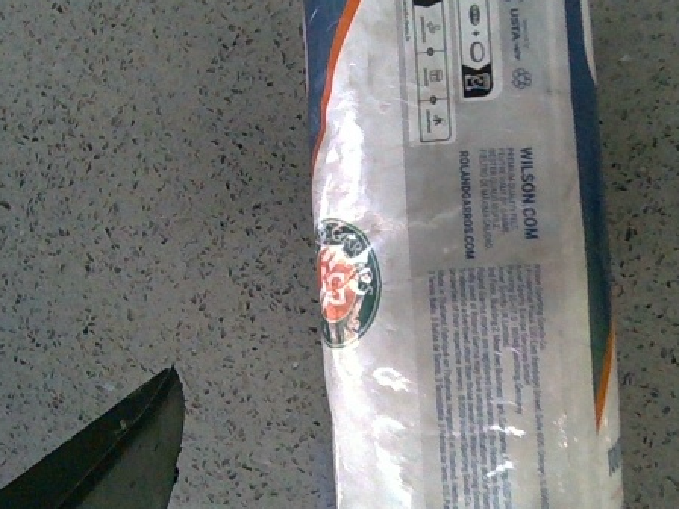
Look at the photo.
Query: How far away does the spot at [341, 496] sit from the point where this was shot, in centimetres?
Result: 14.3 centimetres.
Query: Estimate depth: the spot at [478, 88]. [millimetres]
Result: 126 millimetres.
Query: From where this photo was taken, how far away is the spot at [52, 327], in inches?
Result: 8.8 inches.
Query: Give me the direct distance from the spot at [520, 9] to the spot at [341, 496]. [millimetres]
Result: 117 millimetres.
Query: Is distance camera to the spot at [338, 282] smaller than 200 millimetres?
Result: Yes.
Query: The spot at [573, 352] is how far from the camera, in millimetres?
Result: 126 millimetres.
